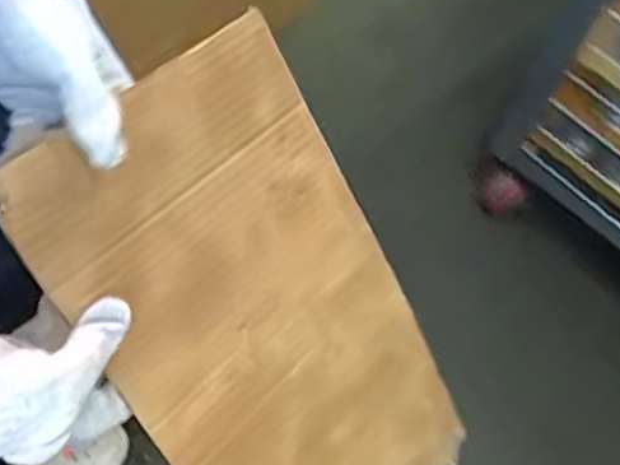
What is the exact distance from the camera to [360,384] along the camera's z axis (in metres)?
0.615

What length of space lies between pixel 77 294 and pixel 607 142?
2.657ft

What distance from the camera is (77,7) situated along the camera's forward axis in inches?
18.06

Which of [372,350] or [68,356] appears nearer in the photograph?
[68,356]

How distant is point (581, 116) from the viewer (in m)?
1.056

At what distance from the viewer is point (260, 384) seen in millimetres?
545

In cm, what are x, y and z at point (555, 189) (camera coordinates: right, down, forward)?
(37.8, -6.5, 117.3)

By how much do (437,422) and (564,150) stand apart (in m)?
0.582

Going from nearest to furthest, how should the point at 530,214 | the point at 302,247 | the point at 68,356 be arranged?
the point at 68,356
the point at 302,247
the point at 530,214

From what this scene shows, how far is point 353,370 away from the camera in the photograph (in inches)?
23.94

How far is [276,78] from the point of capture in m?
0.578

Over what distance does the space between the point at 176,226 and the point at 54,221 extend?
9.1 cm

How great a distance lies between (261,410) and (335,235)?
0.150 metres

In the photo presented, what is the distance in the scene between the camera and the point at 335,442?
60.2 cm

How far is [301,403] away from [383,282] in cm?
12.7

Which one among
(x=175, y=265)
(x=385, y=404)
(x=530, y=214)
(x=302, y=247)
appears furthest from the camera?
(x=530, y=214)

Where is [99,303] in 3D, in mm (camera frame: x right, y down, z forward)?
(-133, 45, 458)

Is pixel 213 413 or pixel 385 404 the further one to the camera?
pixel 385 404

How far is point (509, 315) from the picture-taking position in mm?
1437

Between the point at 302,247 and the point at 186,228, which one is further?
the point at 302,247

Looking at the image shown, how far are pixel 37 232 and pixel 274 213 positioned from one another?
0.184 meters

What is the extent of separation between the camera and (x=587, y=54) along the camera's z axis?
98.3 cm

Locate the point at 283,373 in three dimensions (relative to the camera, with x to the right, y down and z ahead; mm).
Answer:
(-21, 108, 559)
